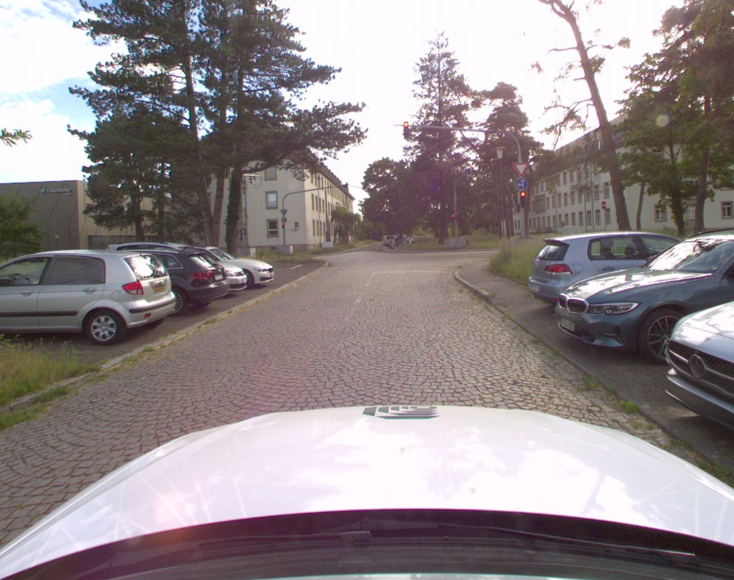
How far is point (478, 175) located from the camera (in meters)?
43.3

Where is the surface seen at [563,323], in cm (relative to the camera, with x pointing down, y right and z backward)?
(44, 267, -605)

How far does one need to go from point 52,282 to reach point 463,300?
794 cm

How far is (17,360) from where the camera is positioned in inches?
244

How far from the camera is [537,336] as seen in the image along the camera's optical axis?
6804 millimetres

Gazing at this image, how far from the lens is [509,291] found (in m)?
11.0

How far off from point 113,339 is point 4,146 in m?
5.56

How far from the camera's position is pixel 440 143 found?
45685 millimetres

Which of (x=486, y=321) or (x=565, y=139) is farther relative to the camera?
(x=565, y=139)

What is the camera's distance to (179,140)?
71.9 ft

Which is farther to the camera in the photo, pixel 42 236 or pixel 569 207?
pixel 569 207

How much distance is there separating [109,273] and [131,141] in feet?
56.6

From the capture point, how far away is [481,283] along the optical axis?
13281mm

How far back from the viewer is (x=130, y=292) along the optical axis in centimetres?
761

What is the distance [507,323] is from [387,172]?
2268 inches

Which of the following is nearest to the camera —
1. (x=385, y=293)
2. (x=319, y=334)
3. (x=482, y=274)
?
(x=319, y=334)

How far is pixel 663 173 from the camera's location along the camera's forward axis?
2712cm

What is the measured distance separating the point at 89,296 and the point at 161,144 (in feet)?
56.0

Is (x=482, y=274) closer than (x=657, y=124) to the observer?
Yes

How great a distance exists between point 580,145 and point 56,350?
24902 mm

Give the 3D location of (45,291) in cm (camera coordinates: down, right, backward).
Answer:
(-1, -502, -751)

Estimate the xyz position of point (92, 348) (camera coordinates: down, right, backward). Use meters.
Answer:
(0.86, -4.24, -7.50)

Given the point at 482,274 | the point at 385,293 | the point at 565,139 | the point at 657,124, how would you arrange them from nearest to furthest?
the point at 385,293 < the point at 482,274 < the point at 565,139 < the point at 657,124
